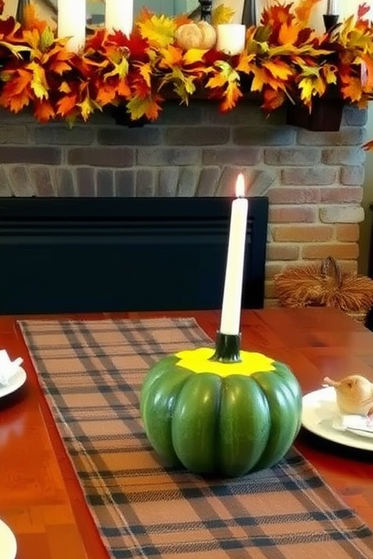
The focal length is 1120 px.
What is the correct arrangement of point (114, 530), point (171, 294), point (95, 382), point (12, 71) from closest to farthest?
point (114, 530) < point (95, 382) < point (12, 71) < point (171, 294)

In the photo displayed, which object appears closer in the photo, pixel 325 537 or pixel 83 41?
pixel 325 537

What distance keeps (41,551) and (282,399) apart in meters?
0.35

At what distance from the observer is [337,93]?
3147 millimetres

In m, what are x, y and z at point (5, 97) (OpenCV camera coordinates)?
(-0.47, -0.47, 2.90)

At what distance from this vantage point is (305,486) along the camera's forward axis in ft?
4.37

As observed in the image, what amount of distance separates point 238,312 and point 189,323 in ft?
2.33

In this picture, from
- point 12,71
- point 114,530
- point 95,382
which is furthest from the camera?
point 12,71

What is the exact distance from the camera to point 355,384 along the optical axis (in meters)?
1.47

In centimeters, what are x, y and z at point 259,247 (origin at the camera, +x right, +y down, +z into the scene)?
(22, -10, 345)

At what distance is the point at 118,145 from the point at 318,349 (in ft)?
5.11

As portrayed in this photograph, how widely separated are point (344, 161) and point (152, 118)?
714mm

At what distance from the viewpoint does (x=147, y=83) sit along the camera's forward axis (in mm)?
2948

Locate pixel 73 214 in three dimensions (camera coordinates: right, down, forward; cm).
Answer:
(-33, -19, 332)

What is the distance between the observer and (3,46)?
2911 millimetres

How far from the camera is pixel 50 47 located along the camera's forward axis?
115 inches

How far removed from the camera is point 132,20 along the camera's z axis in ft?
10.4

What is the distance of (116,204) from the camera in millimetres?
3342

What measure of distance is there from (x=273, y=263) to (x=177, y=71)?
0.78 m

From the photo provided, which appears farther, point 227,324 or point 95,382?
point 95,382

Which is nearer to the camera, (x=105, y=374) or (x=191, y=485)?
(x=191, y=485)

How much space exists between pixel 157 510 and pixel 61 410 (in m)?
0.36

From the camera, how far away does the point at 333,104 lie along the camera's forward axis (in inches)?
126
